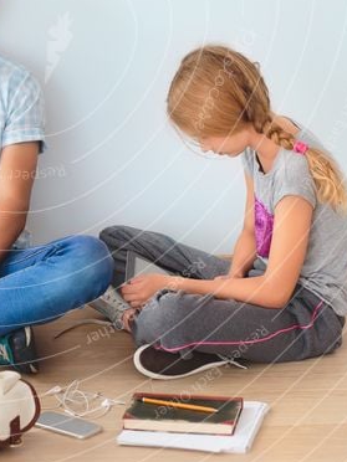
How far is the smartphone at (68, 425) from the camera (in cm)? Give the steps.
Edges: (38, 418), (99, 433)
Actual size across the view ≈ 10.4 cm
Size in the image = √((99 - 38)² + (433 - 418)²) = 63 px
Focal length ≈ 1110 px
Distance = focal length × actual size / size in the image = 1110 × 10.4 / 63 = 183.2 cm
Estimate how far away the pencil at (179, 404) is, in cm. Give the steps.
Edges: (139, 399), (218, 410)
Actual size across the view ≈ 13.3 cm
Size in the image = √((218 - 139)² + (410 - 399)²) = 80 px
Distance = focal length × actual size / size in the image = 1110 × 13.3 / 80 = 184.5 cm
